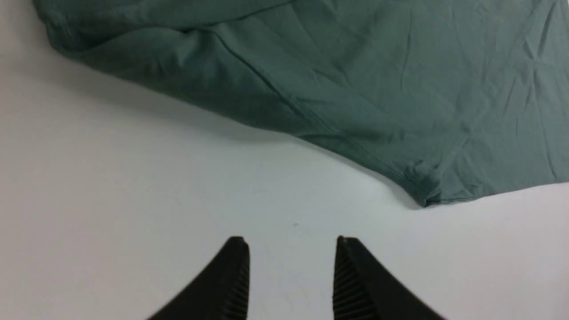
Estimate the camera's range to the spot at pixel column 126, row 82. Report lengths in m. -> Around 0.249 metres.
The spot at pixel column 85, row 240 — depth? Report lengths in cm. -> Around 22.5 centimetres.
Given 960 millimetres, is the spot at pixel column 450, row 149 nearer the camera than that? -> yes
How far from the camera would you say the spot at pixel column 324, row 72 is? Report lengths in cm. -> The depth is 31.6 centimetres.
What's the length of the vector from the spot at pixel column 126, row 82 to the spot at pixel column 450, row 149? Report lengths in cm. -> About 30.5 centimetres, straight-line.
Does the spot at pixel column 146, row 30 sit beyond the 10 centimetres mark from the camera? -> yes
